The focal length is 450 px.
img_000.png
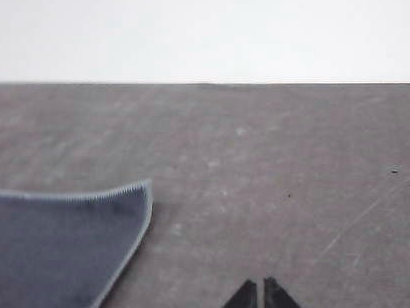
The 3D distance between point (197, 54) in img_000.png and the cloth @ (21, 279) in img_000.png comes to 47.9 cm.
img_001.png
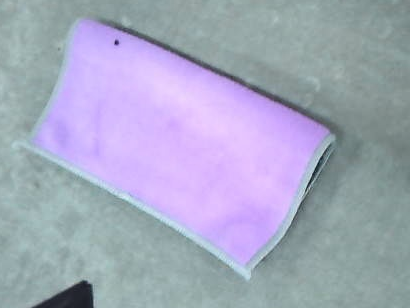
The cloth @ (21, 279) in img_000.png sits 34.2 cm from the camera.
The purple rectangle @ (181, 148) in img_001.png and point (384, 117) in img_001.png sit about 15.2 cm from each other.
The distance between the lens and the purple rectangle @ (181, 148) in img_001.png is 35.4 cm.
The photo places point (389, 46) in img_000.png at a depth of 66.1 cm.
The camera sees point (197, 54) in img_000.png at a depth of 73.3 cm.
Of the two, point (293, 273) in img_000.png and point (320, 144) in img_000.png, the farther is point (320, 144) in img_000.png.
